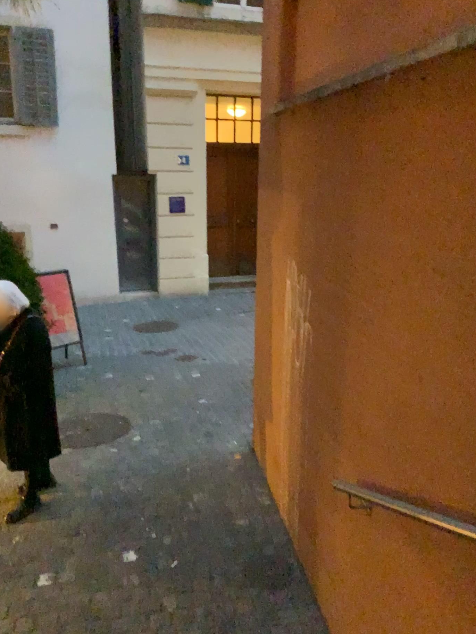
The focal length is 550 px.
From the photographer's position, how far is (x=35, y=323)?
352 cm

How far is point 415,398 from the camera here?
174 cm

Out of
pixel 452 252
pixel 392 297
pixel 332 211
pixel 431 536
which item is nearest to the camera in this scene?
pixel 452 252

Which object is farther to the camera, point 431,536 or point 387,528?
point 387,528

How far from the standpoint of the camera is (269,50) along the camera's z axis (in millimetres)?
3536

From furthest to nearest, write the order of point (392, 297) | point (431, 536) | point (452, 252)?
point (392, 297)
point (431, 536)
point (452, 252)

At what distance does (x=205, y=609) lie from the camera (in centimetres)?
281

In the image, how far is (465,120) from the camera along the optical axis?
143 cm

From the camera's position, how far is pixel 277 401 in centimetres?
350

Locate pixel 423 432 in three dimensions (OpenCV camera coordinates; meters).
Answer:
(0.57, 0.35, 1.69)

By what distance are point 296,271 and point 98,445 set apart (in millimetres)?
2410

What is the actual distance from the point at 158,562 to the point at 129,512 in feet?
1.71

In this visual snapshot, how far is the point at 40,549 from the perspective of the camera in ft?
10.6

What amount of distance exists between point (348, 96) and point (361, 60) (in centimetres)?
21

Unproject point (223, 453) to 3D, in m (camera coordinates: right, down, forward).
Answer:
(-0.11, 1.07, 4.35)

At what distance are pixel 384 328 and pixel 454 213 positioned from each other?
1.84ft

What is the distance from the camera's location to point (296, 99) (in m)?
2.86

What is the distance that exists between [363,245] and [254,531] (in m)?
2.10

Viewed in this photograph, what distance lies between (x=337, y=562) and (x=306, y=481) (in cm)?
52

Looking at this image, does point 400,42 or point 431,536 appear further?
point 400,42

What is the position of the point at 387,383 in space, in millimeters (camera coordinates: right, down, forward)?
(522, 230, 1939)

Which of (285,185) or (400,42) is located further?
(285,185)

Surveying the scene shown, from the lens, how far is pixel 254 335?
4.04 meters
